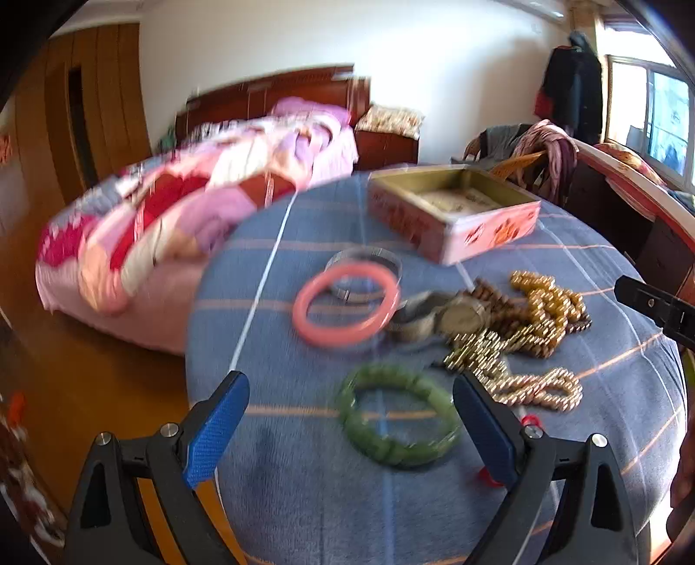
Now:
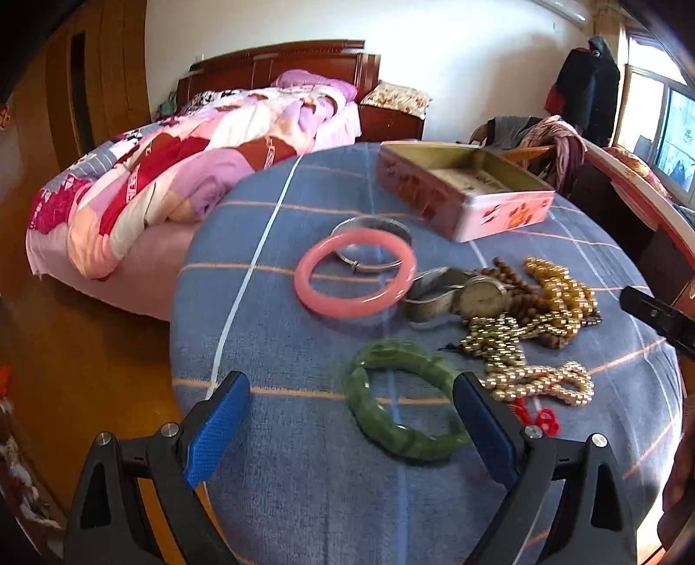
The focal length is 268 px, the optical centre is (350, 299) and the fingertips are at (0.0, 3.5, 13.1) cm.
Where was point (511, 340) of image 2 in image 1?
[493, 354]
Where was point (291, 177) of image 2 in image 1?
[288, 213]
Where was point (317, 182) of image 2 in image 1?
[312, 218]
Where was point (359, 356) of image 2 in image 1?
[348, 379]
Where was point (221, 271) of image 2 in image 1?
[227, 312]
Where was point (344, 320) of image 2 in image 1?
[337, 348]
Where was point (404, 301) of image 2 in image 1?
[390, 327]
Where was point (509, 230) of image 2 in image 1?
[496, 247]
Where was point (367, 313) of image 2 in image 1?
[357, 341]
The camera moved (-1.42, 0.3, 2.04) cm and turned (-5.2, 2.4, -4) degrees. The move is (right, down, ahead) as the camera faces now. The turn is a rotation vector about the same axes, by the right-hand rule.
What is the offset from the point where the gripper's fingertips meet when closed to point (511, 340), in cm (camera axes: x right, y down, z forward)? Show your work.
In image 1: (493, 354)
Lens distortion: too large to triangulate
Depth by eye: about 14.0 cm
Right of the camera: about 9.8 cm
Down from the camera: about 2.5 cm
From the fingertips = (right, down, depth) - fingertips = (9.8, 2.5, 14.0) - (0.0, 3.5, 13.1) = (9.8, -1.0, 0.9) cm
Between the fingers? no
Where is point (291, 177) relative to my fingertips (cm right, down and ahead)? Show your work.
In image 1: (288, 213)
Lens distortion: too large to triangulate
Depth by eye: about 27.3 cm
Right of the camera: about -6.6 cm
Down from the camera: about -13.8 cm
From the fingertips = (right, down, depth) - fingertips = (-6.6, -13.8, 27.3) - (0.0, 3.5, 13.1) = (-6.6, -17.3, 14.2) cm
Between the fingers? no
